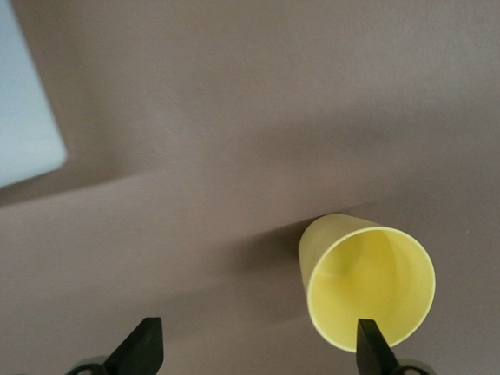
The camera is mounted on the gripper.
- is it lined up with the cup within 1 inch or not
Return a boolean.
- false
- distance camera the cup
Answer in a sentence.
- It's roughly 10.1 inches from the lens.
